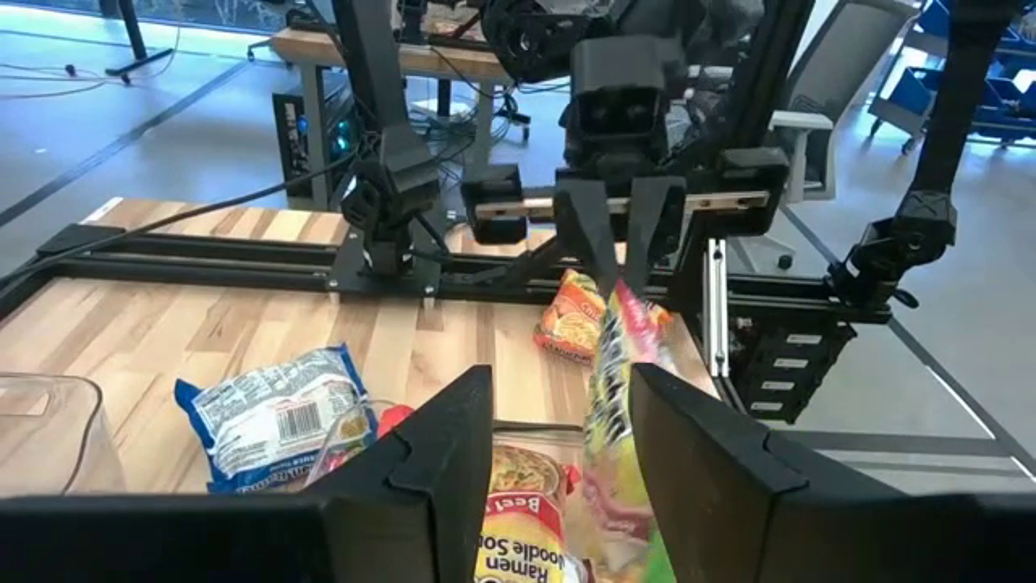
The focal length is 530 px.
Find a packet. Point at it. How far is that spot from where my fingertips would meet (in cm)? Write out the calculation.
Where the fingertips would meet: pixel (569, 388), depth ≈ 11.0 cm
Packet: pixel (264, 415), depth ≈ 40.1 cm
Forward = object depth - fingertip depth = 40.1 - 11.0 = 29.1 cm
Right of the fingertips ≈ -20.7 cm
Down from the fingertips ≈ 7.2 cm
Distance = √(forward² + right² + down²) = √(29.1² + (-20.7)² + 7.2²) = 36.4 cm
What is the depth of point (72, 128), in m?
2.821
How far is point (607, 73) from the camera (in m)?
0.268
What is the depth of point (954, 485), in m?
1.488
